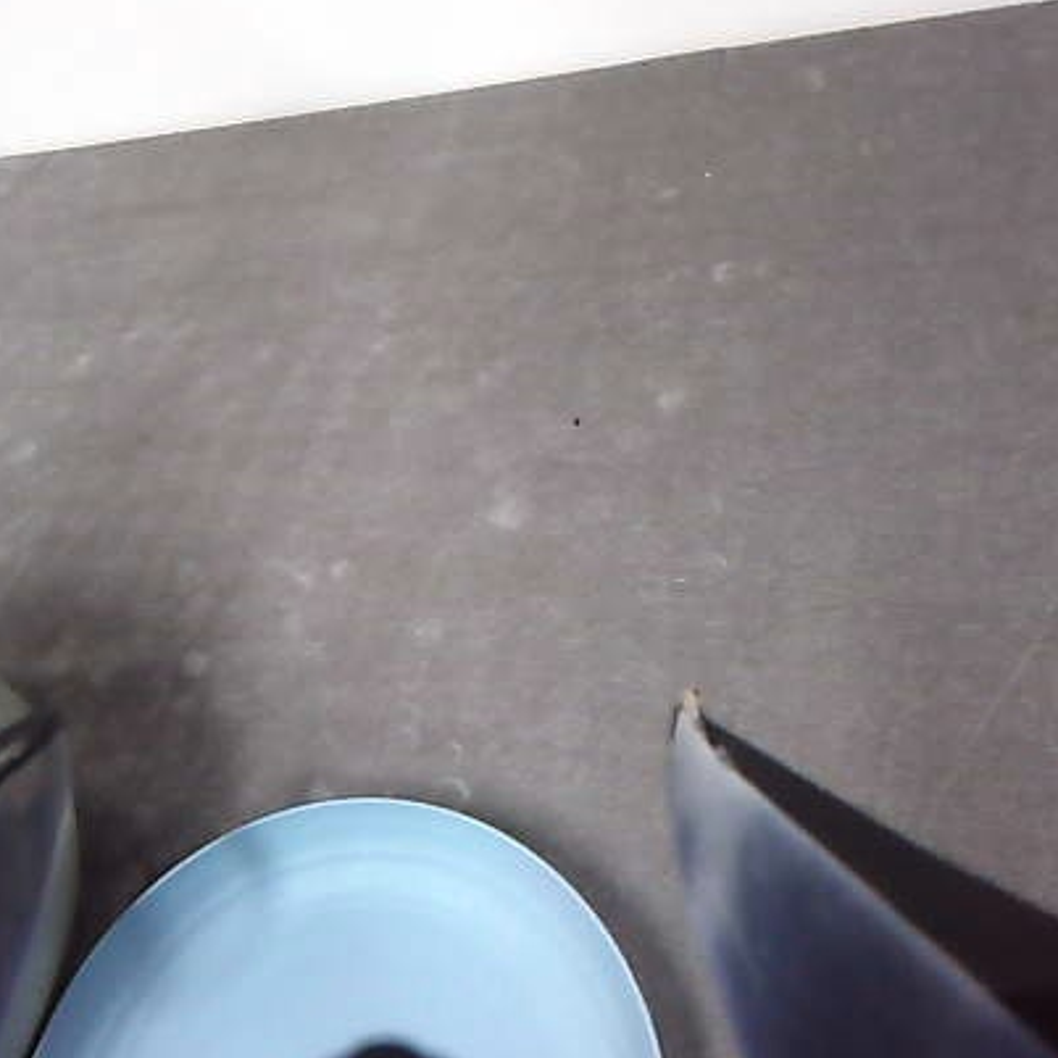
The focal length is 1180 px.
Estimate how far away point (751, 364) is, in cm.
50.7
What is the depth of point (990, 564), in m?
0.413
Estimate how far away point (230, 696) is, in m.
0.479
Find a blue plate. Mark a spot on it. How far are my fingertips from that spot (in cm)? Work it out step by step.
Where the fingertips would meet: at (367, 738), depth ≈ 13.4 cm
Blue plate: at (327, 932), depth ≈ 39.9 cm
Ahead = object depth − fingertip depth = 39.9 − 13.4 = 26.5 cm
Right of the fingertips ≈ -1.4 cm
Down from the fingertips ≈ 11.6 cm
Straight-line distance = √(ahead² + right² + down²) = √(26.5² + (-1.4)² + 11.6²) = 29.0 cm
